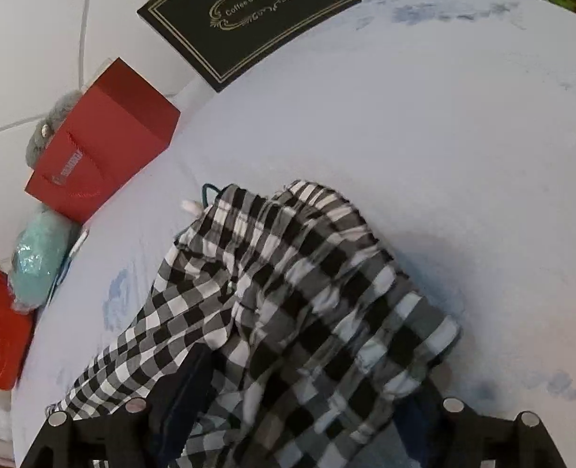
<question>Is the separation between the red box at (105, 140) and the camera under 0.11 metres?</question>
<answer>No.</answer>
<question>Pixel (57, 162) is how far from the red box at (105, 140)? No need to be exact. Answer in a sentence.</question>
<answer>The straight-line distance between the red box at (105, 140) and pixel (57, 162) is 0.09 metres.</answer>
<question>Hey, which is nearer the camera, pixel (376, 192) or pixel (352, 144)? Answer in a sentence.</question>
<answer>Between pixel (376, 192) and pixel (352, 144), the one closer to the camera is pixel (376, 192).</answer>
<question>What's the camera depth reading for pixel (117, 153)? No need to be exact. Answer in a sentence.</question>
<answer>In camera coordinates, pixel (117, 153) has a depth of 0.29 metres.</answer>
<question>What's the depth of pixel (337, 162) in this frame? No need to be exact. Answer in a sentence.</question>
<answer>The distance from the camera to pixel (337, 162) comes out to 0.14 metres.</answer>
